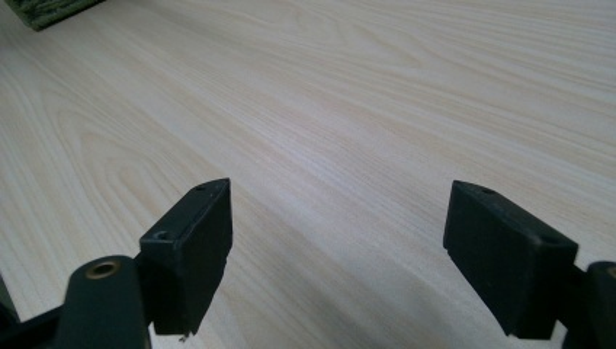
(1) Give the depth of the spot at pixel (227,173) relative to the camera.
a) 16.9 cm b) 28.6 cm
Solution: a
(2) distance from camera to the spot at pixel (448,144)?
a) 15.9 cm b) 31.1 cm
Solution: a
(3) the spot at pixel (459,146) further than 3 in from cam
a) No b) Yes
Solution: b
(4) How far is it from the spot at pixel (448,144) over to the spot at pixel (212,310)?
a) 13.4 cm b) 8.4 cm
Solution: a
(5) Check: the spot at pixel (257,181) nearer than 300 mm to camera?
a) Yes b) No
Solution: a
